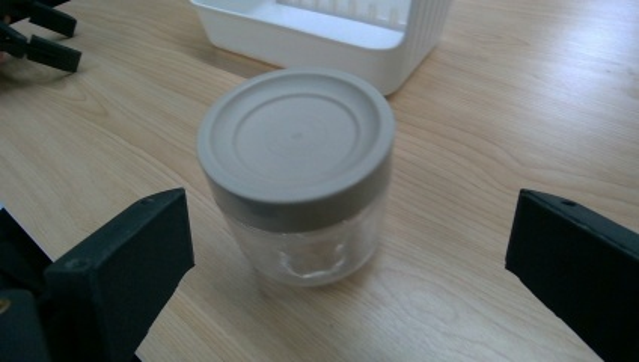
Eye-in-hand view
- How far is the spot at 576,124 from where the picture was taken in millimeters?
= 237
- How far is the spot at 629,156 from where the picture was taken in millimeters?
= 215
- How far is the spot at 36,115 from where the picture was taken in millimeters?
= 298
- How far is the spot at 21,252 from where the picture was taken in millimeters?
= 206
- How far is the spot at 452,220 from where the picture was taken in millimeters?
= 194
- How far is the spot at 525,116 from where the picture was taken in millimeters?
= 245
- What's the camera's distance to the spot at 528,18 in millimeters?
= 339
